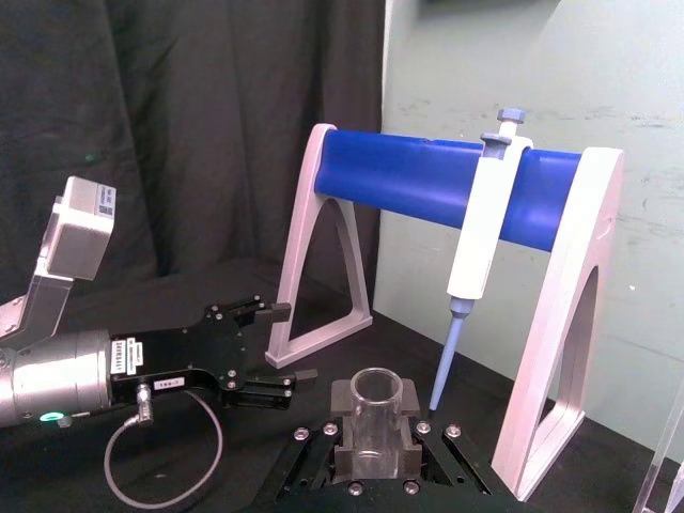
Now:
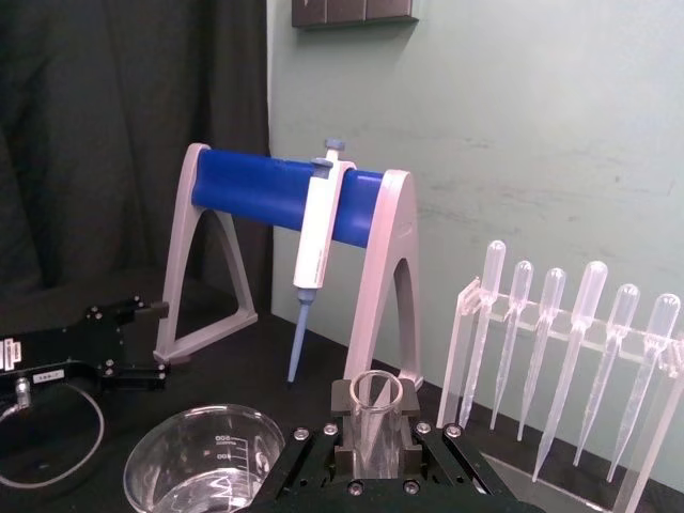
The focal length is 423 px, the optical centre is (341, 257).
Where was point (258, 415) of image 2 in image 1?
hidden
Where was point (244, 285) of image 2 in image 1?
[361, 284]
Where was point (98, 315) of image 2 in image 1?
[219, 316]
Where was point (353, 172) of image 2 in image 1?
[530, 152]
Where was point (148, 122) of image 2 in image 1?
[260, 107]
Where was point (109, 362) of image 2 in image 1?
[231, 373]
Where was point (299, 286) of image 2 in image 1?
[454, 295]
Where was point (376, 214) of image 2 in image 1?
[569, 206]
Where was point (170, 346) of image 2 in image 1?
[283, 349]
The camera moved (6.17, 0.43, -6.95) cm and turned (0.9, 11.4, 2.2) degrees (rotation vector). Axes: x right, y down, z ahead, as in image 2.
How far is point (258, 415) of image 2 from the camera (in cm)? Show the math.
Same point in image 1: hidden, so can't triangulate
Estimated depth: about 30.0 cm
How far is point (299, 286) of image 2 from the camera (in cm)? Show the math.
Same point in image 1: (454, 295)
Lens distortion: small
Without the rotation = (454, 295) rotated by (-0.9, -11.4, -2.2) degrees = (369, 298)
Disparity in x = 369 - 299 = 70 px
Pixels from centre = 369 - 341 = 28 px
Depth = (focal length * move right - pixels from centre * move ahead) / disparity = (423 * 6.17 - 28 * (-6.95)) / 70 = (2609.91 - (-194.6)) / 70 = 2804.51 / 70 = 40.1 cm
